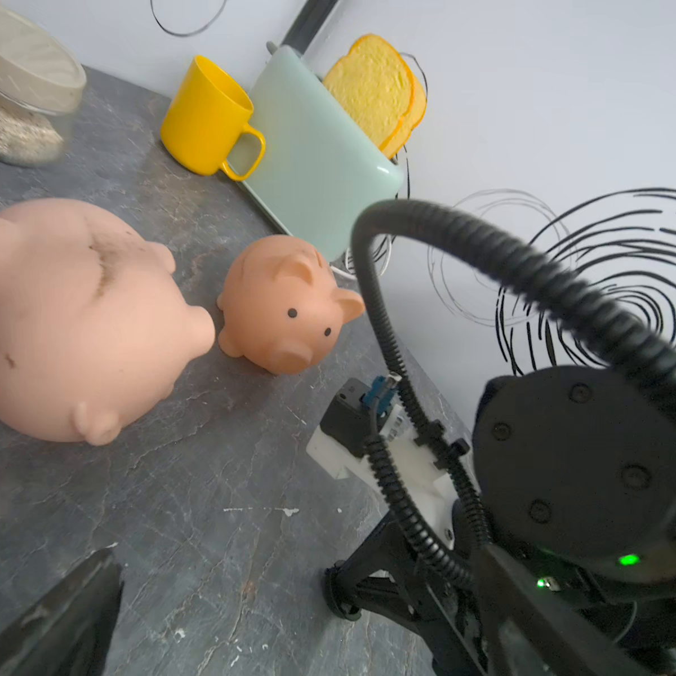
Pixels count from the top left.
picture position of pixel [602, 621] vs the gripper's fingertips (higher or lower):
lower
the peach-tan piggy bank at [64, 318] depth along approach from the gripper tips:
8.0 centimeters
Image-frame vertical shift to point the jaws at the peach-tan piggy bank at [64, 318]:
up
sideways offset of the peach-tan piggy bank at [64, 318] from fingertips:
9.5 centimeters left
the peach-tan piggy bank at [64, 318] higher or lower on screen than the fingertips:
higher
